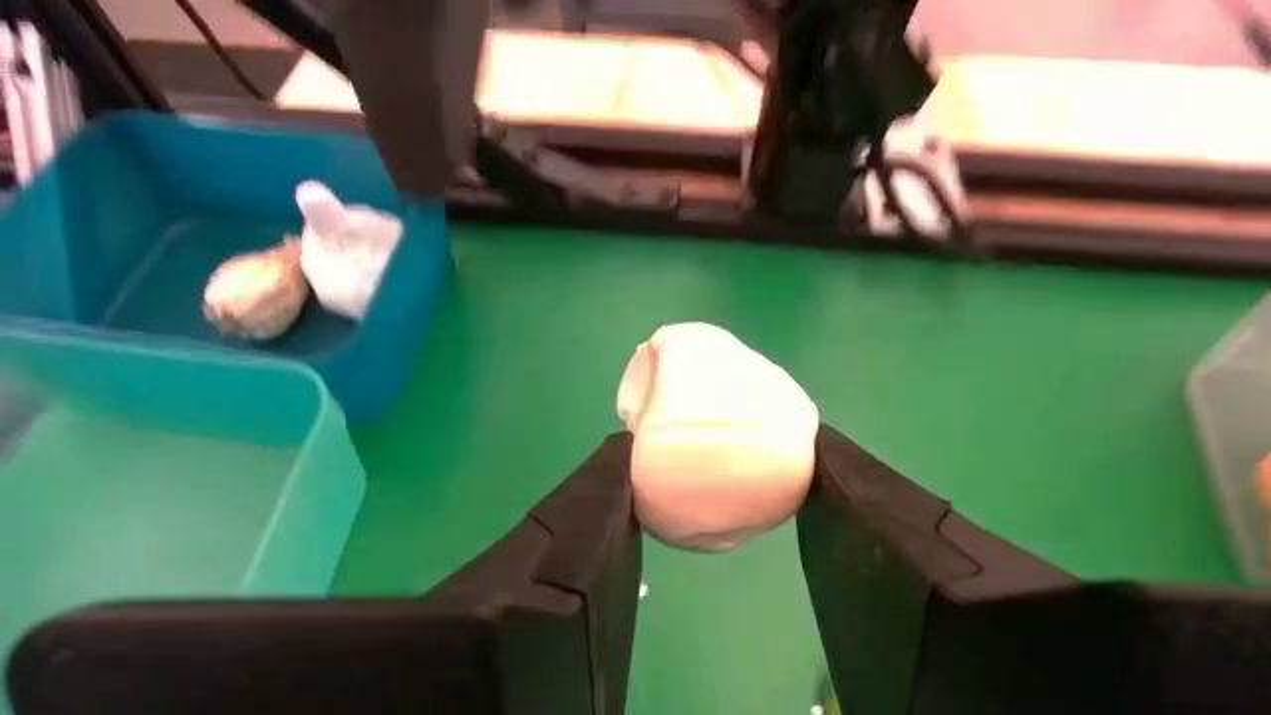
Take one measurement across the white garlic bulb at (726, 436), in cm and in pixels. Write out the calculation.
Actual size ≈ 2.5 cm
Edge pixels: (634, 436), (815, 436)
Apparent size = 815 − 634 = 181 px
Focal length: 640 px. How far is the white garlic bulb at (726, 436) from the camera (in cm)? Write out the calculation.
Distance from the camera = focal length × actual size / apparent size = 640 × 2.5 / 181 = 8.8 cm
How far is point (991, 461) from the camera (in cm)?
28.4
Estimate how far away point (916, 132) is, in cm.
33.4
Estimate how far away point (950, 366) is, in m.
0.311
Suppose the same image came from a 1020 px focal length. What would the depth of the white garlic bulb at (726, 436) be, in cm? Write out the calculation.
Distance from the camera = focal length × actual size / apparent size = 1020 × 2.5 / 181 = 14.1 cm
